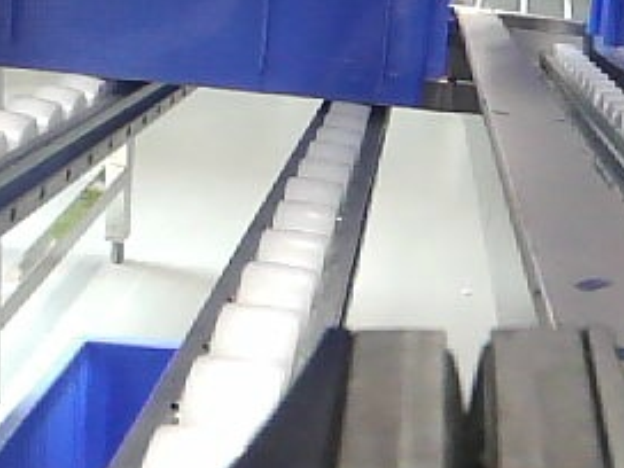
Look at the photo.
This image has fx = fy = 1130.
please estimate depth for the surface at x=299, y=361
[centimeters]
About 35.1 cm from the camera.

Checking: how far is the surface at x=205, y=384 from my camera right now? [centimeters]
It's 33.1 cm away.

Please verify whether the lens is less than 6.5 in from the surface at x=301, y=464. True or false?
True.

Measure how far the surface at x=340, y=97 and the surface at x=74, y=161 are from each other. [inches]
~6.0 in

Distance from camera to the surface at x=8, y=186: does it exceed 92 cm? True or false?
False.

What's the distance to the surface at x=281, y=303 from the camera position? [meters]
Close to 0.386 m.

